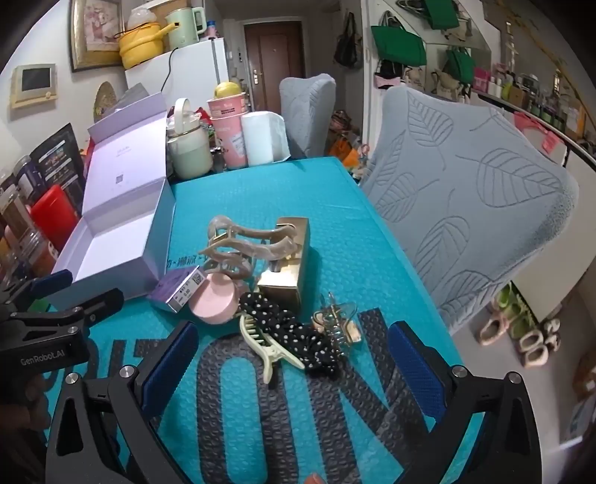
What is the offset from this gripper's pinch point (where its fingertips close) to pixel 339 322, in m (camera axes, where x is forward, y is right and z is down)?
(0.052, 0.037, 0.020)

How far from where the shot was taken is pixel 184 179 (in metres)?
0.471

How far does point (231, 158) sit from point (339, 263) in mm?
369

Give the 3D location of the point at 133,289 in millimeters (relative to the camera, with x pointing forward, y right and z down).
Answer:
(238, -203, 45)

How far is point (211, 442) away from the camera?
0.134 meters

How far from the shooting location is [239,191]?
397 mm

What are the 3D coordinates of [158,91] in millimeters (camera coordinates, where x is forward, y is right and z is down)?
(726, -624, -759)

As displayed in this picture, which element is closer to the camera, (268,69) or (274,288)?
(274,288)

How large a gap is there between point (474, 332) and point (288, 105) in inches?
53.46

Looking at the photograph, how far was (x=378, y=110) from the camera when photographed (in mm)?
1570

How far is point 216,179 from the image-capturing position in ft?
1.426

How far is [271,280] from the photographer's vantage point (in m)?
0.200

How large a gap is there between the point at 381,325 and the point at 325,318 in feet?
0.200

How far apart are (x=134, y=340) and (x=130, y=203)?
29.1 cm

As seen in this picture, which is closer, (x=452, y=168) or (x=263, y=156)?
(x=452, y=168)

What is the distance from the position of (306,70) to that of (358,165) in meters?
2.342

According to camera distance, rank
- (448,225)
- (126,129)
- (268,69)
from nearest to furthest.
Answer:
(448,225)
(126,129)
(268,69)

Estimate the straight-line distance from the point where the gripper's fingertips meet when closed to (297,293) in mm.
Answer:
70

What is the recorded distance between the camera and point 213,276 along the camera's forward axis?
219 mm

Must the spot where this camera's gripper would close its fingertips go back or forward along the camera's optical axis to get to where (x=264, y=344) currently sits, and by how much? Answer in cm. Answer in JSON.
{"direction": "forward", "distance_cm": 6.5}

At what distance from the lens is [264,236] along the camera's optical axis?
0.719 feet

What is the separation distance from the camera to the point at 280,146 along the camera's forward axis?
0.446m

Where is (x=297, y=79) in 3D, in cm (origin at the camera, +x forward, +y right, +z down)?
(71.1, 1.8, -68.4)

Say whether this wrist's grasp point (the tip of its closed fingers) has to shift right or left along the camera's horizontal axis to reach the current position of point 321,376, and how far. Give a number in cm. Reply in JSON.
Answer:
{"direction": "right", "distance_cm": 2.3}

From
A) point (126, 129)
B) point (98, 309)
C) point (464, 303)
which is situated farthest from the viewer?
point (126, 129)

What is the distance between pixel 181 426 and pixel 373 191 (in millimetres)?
508

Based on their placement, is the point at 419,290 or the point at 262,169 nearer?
the point at 419,290
